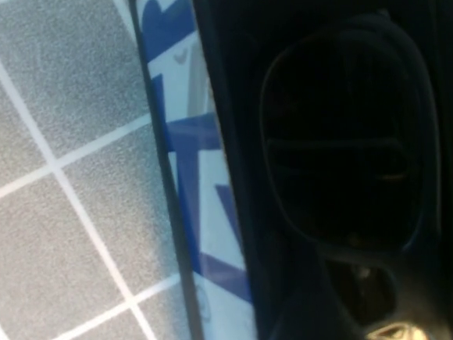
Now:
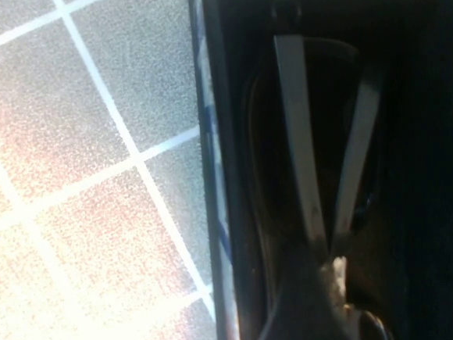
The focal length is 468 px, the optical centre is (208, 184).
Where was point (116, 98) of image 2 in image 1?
[29, 102]
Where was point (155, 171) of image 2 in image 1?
[75, 178]
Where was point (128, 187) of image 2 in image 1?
[45, 195]
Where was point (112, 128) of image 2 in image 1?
[26, 134]
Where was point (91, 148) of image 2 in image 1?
[4, 155]
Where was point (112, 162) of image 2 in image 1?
[26, 170]
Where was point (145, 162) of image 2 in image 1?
[63, 168]
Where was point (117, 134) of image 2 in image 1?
[31, 140]
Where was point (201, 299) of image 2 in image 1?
[129, 310]
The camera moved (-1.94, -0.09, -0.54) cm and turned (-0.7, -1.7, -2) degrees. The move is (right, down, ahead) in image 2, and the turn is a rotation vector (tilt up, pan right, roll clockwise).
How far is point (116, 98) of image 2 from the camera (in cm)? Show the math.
Match in image 1: (29, 102)
Lens distortion: small
With the camera's turn undone = (29, 102) rotated by (0.7, 1.7, 2) degrees = (47, 91)
Parallax in x = 47 - 116 = -69 px
Pixels from centre = 47 - 208 = -161 px
Depth = (focal length * move right - pixels from centre * move ahead) / parallax = (468 * (-1.94) - (-161) * (-0.54)) / (-69) = (-907.92 - 86.94) / (-69) = -994.86 / (-69) = 14.4 cm
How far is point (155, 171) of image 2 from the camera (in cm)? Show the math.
Match in image 1: (75, 178)
Lens distortion: small
With the camera's turn undone = (75, 178) rotated by (0.7, 1.7, 2) degrees = (90, 168)
Parallax in x = 90 - 155 = -65 px
Pixels from centre = 90 - 208 = -118 px
Depth = (focal length * move right - pixels from centre * move ahead) / parallax = (468 * (-1.94) - (-118) * (-0.54)) / (-65) = (-907.92 - 63.72) / (-65) = -971.64 / (-65) = 14.9 cm
